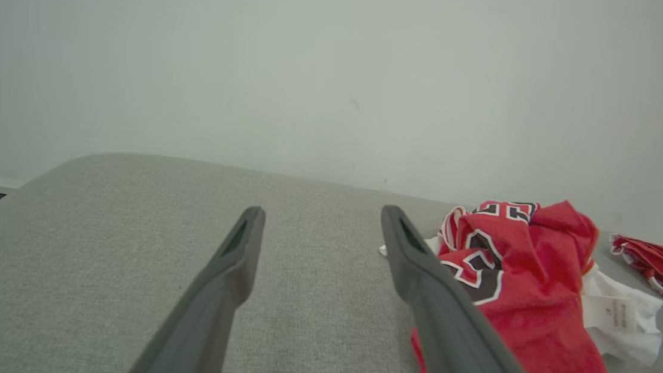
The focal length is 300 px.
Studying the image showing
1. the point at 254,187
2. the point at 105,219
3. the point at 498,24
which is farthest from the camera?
the point at 498,24

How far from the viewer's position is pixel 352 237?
320mm

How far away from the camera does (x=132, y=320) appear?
0.189 metres

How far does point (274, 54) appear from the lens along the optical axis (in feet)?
1.901

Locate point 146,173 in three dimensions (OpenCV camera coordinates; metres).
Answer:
(-0.232, -0.017, 0.356)

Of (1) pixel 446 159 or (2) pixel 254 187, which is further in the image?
(1) pixel 446 159

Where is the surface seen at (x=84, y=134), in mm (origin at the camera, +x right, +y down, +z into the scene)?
(-550, -115, 612)

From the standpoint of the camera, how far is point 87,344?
0.171 m

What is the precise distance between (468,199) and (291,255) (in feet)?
2.163

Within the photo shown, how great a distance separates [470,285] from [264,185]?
272mm

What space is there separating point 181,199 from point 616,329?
0.384 m

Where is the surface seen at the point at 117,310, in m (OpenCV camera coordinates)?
(-0.144, 0.084, 0.192)

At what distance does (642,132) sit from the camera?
0.765 metres

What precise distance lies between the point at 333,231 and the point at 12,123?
2.549 ft

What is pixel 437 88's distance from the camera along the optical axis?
2.139 feet

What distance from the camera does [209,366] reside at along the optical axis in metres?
0.063

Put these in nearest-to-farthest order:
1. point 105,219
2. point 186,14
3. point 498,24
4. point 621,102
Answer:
point 105,219
point 186,14
point 498,24
point 621,102

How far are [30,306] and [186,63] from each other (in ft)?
1.699

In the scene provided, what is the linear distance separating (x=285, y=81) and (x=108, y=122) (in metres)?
0.398

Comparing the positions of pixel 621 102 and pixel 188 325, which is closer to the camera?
pixel 188 325

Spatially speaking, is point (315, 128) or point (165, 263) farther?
point (315, 128)

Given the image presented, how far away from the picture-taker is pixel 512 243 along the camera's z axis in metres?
0.191

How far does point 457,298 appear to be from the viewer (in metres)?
0.068
